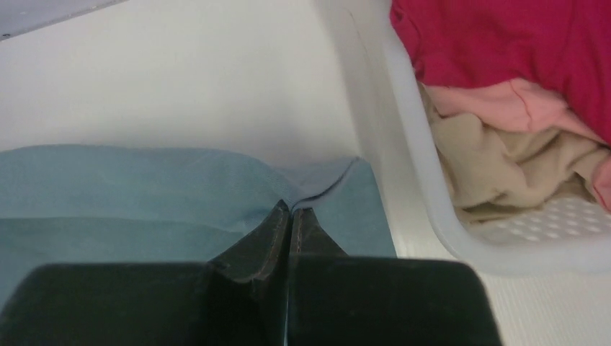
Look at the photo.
- how far is it the spot at <86, 157> to the spot at <503, 295>
Use cm. Digits only.
= 33.0
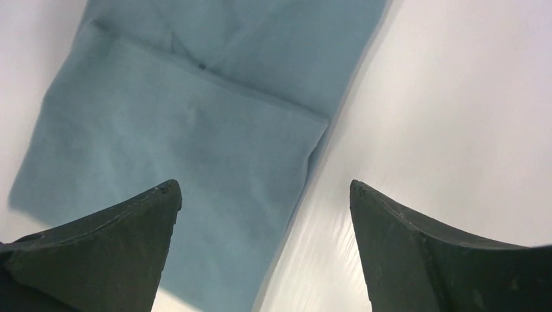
- how far is it the spot at <108, 197> to the spot at <536, 65>
Use cm. Digits only.
= 38.1
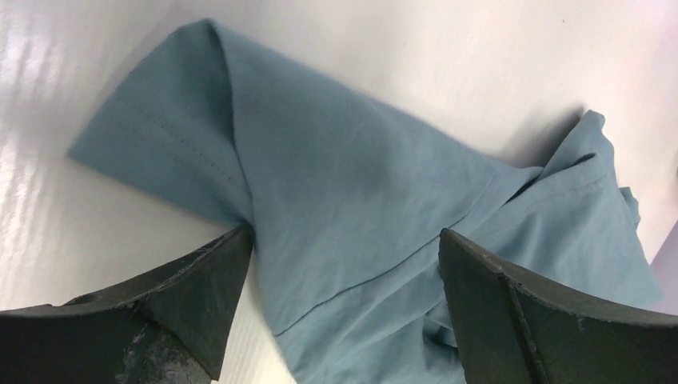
- how far is it the spot at <452, 106> to the spot at <165, 178>
Use cm. Digits only.
= 14.8
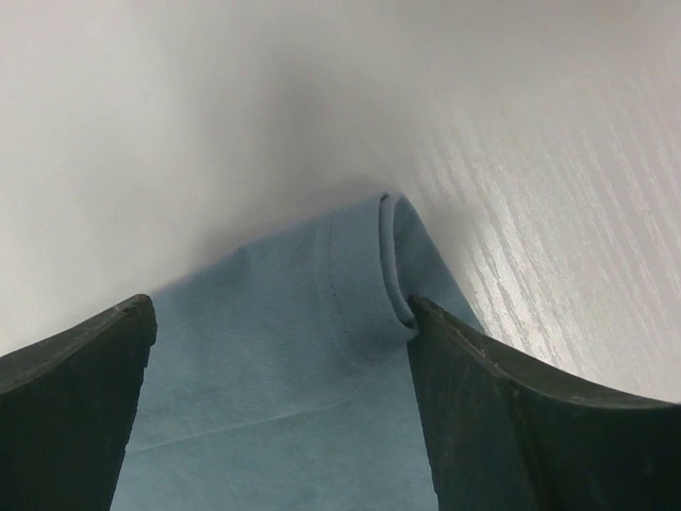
- how far is it the spot at <341, 146> to the spot at <217, 238>
Use cm. Digits only.
= 5.6
